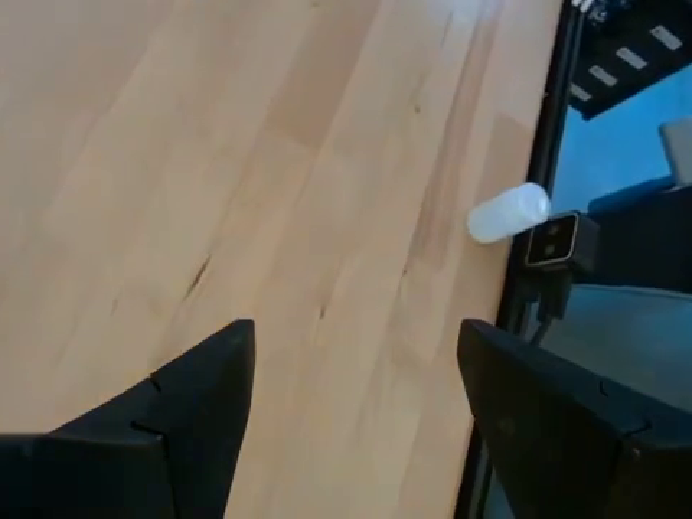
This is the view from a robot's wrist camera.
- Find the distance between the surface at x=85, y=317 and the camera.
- Close to 26.3 centimetres.
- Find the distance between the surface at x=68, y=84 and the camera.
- Close to 28.7 centimetres.
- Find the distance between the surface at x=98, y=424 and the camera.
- Close to 5.8 centimetres.
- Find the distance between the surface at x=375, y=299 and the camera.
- Close to 34.9 centimetres.
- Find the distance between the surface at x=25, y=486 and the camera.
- Close to 3.4 centimetres.
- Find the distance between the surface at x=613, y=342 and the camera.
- Close to 70.4 centimetres.
